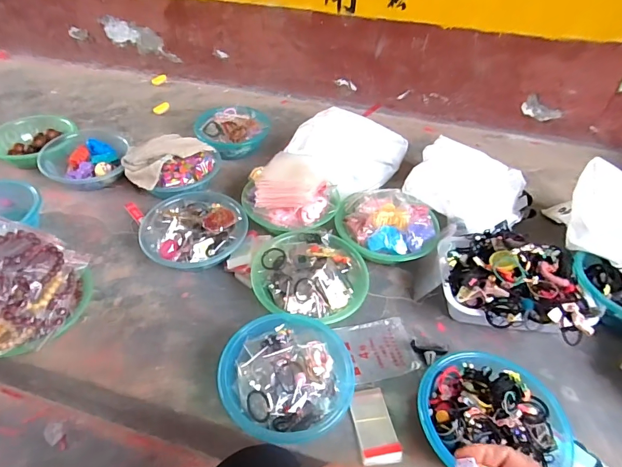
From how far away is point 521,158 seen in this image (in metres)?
1.45

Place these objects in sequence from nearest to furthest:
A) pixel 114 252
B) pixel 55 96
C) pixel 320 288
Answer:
pixel 320 288, pixel 114 252, pixel 55 96

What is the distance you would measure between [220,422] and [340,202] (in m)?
0.56

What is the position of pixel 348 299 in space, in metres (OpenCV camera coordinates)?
(0.074, 0.134, 0.829)

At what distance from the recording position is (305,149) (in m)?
1.16

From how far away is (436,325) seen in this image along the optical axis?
0.87m

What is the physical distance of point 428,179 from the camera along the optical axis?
3.659 ft

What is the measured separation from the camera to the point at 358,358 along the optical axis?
2.611 ft

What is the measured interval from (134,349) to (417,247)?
0.62 metres

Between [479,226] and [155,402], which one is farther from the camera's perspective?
[479,226]

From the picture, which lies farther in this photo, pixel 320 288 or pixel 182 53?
pixel 182 53

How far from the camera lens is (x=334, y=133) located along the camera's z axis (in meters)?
1.21

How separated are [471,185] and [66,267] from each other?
0.97 meters

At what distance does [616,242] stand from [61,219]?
1301mm

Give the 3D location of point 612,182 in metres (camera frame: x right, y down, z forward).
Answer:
(0.677, -0.114, 0.961)

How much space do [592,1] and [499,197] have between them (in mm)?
621

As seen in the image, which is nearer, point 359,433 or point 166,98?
point 359,433

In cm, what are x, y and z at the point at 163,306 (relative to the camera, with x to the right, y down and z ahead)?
(-30.9, 15.2, 83.8)

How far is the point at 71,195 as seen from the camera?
1068 mm

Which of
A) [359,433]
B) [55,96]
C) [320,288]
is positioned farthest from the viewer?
[55,96]

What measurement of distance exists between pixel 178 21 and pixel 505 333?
1.45 meters

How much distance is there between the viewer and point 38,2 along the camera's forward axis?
60.68 inches

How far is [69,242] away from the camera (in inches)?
36.85
